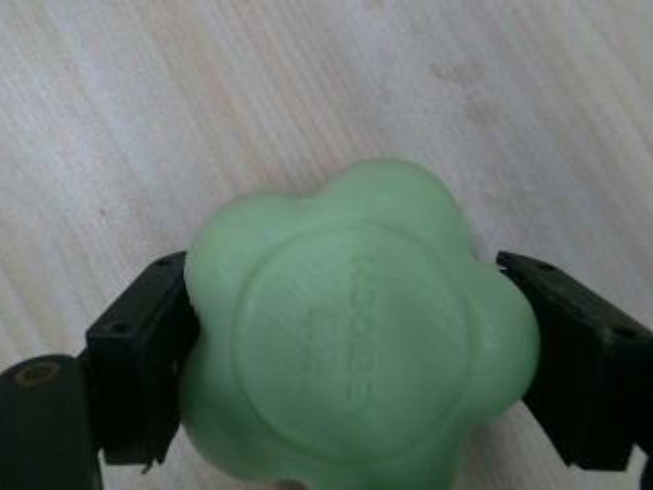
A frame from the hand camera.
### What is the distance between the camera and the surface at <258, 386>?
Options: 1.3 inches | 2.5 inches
2.5 inches

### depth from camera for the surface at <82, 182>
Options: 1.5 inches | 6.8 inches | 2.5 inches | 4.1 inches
4.1 inches

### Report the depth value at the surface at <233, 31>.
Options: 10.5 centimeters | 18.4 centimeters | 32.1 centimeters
10.5 centimeters

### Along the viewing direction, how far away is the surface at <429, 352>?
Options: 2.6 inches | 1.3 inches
2.6 inches

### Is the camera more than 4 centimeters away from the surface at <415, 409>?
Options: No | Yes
Yes

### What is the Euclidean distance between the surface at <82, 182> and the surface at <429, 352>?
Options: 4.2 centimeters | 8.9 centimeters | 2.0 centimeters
8.9 centimeters

